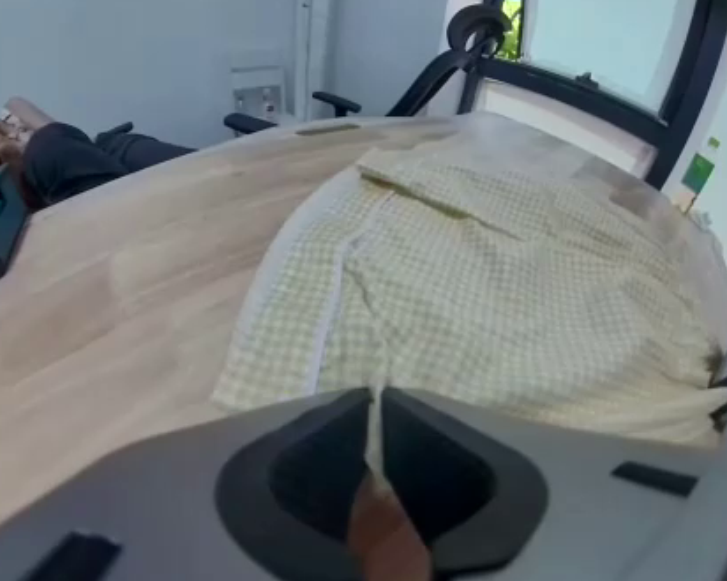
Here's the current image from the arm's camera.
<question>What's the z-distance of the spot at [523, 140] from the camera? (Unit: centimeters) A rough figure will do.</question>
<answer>It's 49cm away.</answer>
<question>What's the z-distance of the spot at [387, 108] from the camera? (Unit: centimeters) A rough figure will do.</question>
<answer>It's 112cm away.</answer>
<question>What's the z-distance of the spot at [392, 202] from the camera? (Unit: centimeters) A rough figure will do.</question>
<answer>It's 23cm away.</answer>
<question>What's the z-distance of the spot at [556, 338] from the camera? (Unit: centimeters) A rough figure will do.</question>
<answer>It's 14cm away.</answer>
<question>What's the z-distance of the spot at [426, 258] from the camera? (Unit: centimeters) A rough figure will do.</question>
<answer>It's 18cm away.</answer>
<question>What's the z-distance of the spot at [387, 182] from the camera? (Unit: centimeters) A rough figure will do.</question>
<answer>It's 24cm away.</answer>
